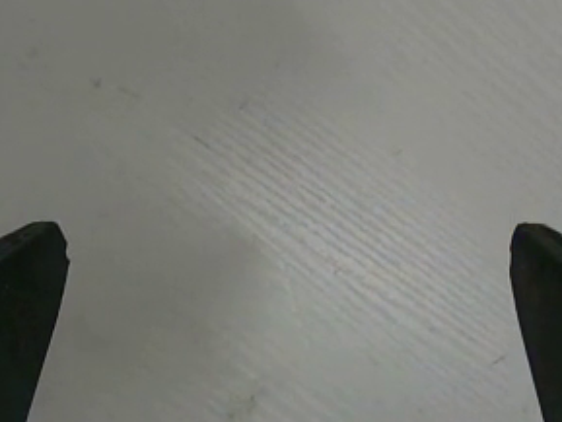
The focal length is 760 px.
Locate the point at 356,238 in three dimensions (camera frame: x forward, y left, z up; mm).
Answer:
(225, -23, -8)

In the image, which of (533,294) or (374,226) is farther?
(374,226)

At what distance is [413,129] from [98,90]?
0.308 ft

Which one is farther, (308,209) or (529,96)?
(529,96)

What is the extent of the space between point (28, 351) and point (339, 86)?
0.406 ft

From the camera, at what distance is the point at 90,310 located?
201 mm

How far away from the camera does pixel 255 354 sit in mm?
215

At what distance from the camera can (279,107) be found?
0.714 feet

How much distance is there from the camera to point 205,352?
0.689ft

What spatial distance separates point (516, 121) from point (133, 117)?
0.123 m

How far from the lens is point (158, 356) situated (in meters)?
0.206

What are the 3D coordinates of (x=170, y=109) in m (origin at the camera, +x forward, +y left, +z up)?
(0.208, 0.030, 0.028)

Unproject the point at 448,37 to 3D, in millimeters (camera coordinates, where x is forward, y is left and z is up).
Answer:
(236, -53, 55)

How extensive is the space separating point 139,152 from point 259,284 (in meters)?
0.049

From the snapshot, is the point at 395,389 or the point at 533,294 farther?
the point at 395,389

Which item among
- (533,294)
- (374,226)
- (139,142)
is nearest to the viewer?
(533,294)

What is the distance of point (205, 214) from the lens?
0.211m

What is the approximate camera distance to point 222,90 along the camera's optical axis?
21.2 cm

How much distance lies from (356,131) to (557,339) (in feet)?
0.377

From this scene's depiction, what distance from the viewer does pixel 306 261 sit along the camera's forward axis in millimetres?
220

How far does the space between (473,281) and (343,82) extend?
0.244 feet

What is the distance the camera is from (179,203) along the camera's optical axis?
0.208m

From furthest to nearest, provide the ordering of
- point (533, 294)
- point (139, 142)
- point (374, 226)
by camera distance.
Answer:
point (374, 226) > point (139, 142) > point (533, 294)
